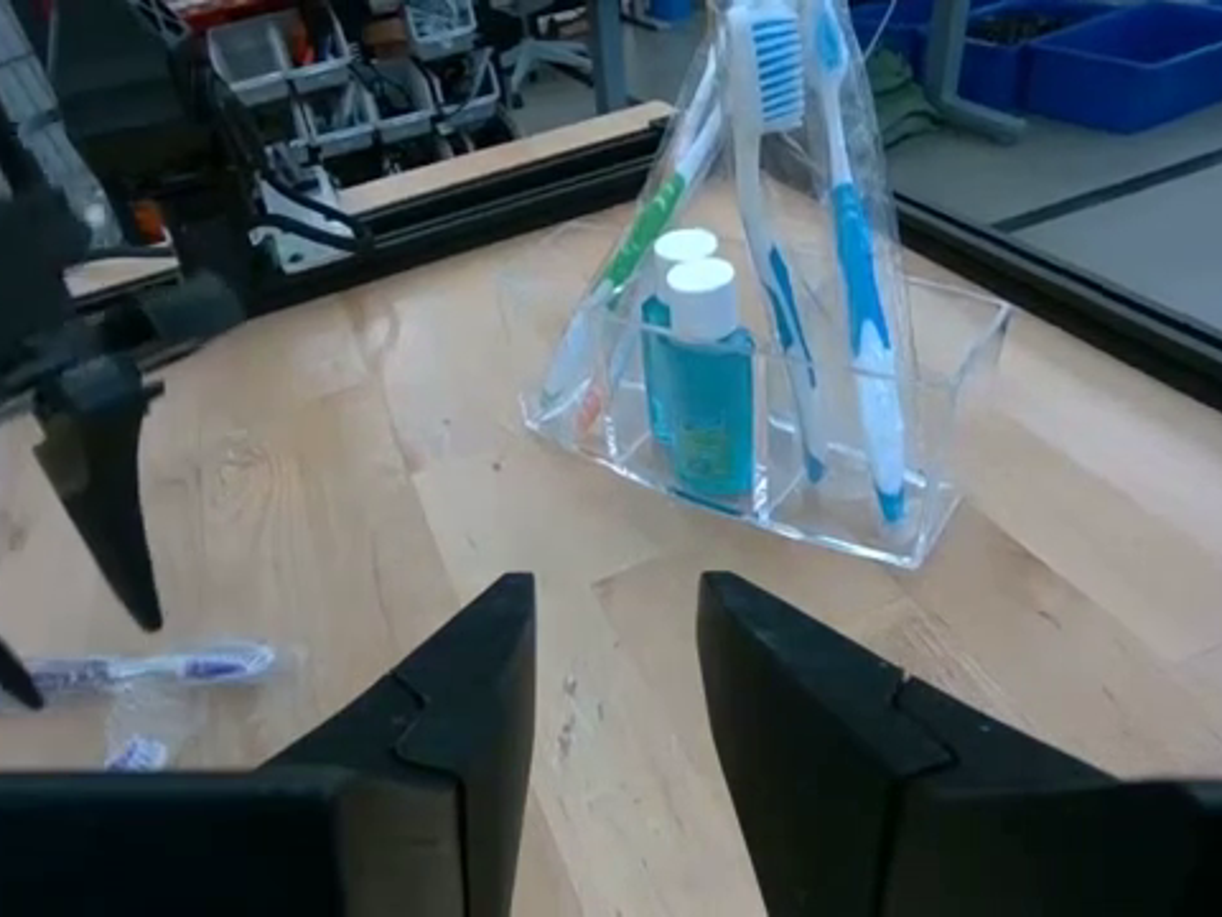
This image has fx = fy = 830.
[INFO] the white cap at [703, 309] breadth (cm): 2.2
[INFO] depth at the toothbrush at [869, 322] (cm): 28.9
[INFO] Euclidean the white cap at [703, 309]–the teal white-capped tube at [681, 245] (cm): 3.1
